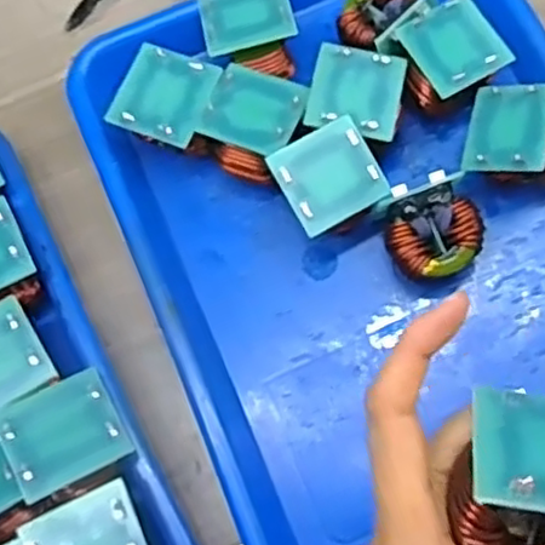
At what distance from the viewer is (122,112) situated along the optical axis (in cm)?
40.0

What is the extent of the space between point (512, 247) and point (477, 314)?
1.61 inches

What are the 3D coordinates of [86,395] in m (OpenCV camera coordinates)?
(-0.082, 0.055, 0.370)

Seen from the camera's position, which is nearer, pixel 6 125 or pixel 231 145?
pixel 231 145

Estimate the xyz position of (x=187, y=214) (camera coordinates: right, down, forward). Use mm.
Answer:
(-44, -32, 428)

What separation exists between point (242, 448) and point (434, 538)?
0.164m

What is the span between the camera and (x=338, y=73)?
0.388 metres

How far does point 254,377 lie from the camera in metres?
0.397

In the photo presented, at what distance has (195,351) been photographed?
387 mm

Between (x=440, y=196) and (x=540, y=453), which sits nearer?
(x=540, y=453)

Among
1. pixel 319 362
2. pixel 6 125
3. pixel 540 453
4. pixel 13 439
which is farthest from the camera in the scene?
pixel 6 125

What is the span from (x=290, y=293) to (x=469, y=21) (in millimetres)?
170

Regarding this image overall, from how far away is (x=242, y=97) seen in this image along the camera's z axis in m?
0.397

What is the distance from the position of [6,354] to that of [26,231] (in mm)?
68

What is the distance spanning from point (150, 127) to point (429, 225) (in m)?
0.147

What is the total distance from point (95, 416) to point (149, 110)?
5.94 inches

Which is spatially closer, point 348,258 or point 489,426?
point 489,426

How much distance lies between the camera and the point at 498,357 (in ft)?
1.244

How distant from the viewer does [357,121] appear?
380 millimetres

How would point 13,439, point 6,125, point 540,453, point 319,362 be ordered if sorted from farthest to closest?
point 6,125
point 319,362
point 13,439
point 540,453

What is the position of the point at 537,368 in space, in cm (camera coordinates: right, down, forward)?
(13.3, 4.9, 37.3)

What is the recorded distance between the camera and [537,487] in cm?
20.6

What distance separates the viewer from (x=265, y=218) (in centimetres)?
42.2
